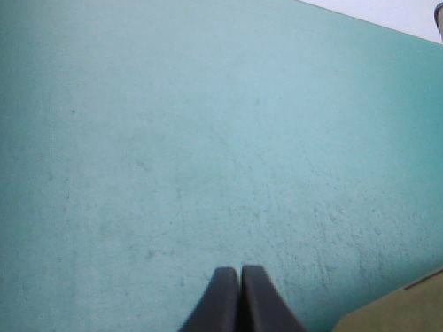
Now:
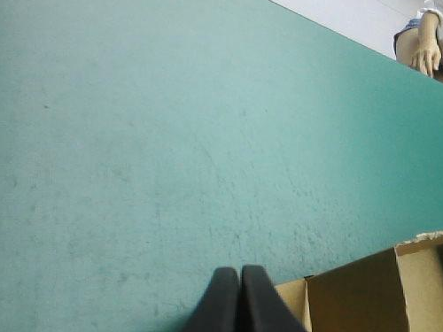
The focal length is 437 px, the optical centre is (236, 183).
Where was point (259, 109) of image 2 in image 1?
[273, 97]
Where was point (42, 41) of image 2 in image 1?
[68, 55]
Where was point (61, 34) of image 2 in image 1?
[84, 47]
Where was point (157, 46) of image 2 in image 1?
[171, 49]
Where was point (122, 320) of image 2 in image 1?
[151, 291]
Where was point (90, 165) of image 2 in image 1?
[116, 158]
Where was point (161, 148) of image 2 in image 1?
[179, 139]
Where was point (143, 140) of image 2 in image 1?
[162, 133]
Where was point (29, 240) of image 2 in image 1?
[66, 224]
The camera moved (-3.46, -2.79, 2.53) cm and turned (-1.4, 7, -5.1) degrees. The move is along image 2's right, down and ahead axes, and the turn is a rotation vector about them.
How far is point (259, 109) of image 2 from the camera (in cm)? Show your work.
In image 1: (273, 97)
Lens distortion: small
With the camera's turn undone = (273, 97) rotated by (1.4, -7, 5.1) degrees = (228, 87)
Disparity in x = 228 - 259 = -31 px
Pixels from centre = 228 - 236 = -8 px
Depth = (focal length × move right - pixels from centre × move ahead) / disparity = (437 × (-3.46) - (-8) × 2.53) / (-31) = (-1512.02 - (-20.24)) / (-31) = -1491.78 / (-31) = 48.1 cm
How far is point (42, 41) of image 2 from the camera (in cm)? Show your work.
In image 1: (68, 55)
Lens distortion: small
With the camera's turn undone = (68, 55) rotated by (1.4, -7, 5.1) degrees = (15, 18)
Disparity in x = 15 - 42 = -27 px
Pixels from centre = 15 - 236 = -221 px
Depth = (focal length × move right - pixels from centre × move ahead) / disparity = (437 × (-3.46) - (-221) × 2.53) / (-27) = (-1512.02 - (-559.13)) / (-27) = -952.89 / (-27) = 35.3 cm
